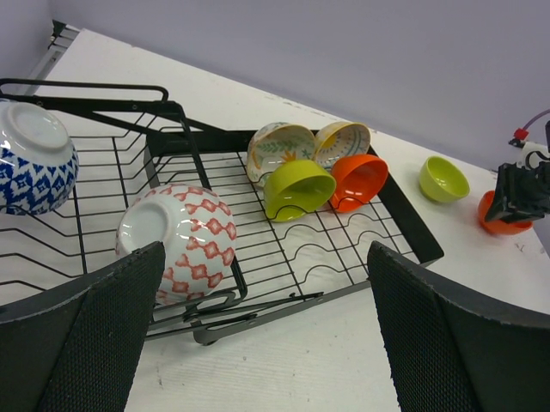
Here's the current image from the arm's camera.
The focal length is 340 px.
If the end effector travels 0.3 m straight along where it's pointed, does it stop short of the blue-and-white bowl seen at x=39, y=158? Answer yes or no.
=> No
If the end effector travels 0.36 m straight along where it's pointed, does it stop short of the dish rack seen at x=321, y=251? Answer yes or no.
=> No
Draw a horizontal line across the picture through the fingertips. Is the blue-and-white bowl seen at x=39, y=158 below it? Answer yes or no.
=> No
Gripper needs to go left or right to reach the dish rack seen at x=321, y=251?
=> right
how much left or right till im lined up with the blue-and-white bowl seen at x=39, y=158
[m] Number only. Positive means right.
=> -0.191
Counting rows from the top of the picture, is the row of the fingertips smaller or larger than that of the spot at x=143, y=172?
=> Larger
